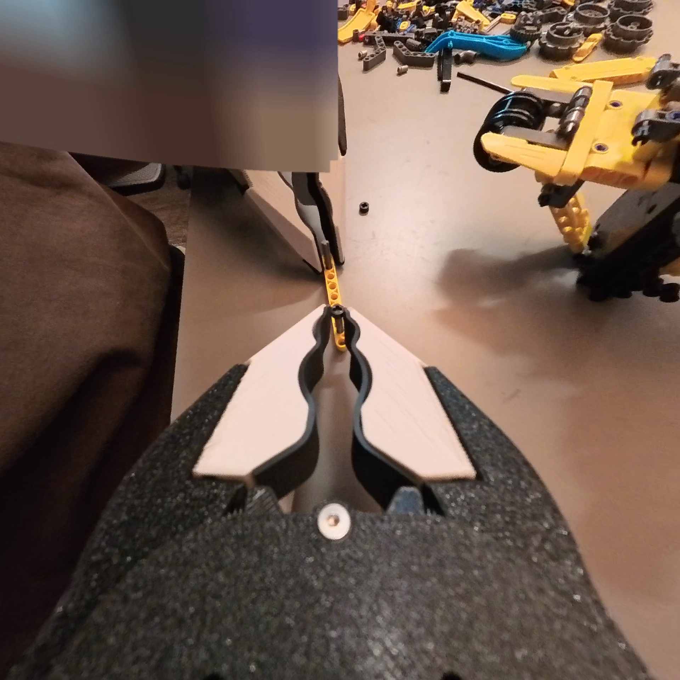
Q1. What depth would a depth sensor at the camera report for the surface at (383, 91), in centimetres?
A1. Around 28.1 centimeters.

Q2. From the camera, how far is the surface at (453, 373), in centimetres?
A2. Its depth is about 16.7 centimeters.

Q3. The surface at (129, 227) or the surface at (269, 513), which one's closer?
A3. Pretty sure it's the surface at (269, 513).

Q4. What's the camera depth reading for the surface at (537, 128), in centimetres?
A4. The camera is 14.7 centimeters from the surface at (537, 128).

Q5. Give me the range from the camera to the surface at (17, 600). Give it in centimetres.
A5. Somewhere near 15.2 centimeters.

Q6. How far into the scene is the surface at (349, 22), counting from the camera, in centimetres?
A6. Somewhere near 32.8 centimeters.

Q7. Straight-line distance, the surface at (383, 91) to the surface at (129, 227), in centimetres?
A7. approx 26.5 centimeters

